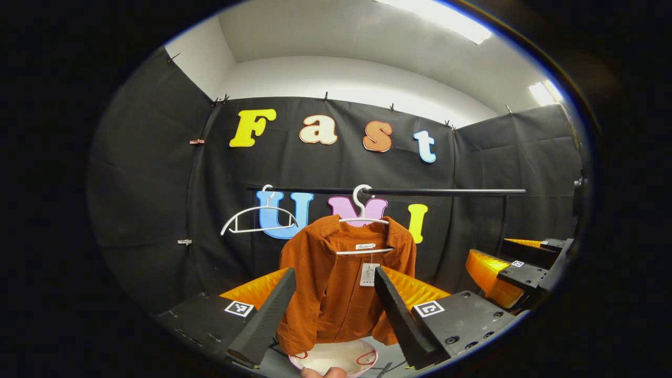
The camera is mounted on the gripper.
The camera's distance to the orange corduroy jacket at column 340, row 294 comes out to 16.7 inches.
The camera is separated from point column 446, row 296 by 2.8 inches.
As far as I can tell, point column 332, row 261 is 13.9 inches from the camera.
